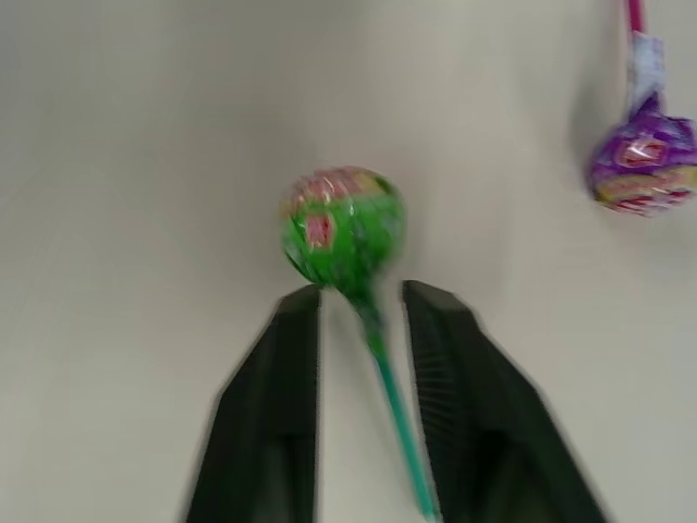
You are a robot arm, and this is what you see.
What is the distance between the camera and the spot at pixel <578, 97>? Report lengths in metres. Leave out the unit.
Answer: 0.130
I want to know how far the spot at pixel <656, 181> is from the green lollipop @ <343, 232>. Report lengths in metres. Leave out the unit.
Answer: 0.087
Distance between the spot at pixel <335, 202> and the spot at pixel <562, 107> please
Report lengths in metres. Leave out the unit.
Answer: 0.084
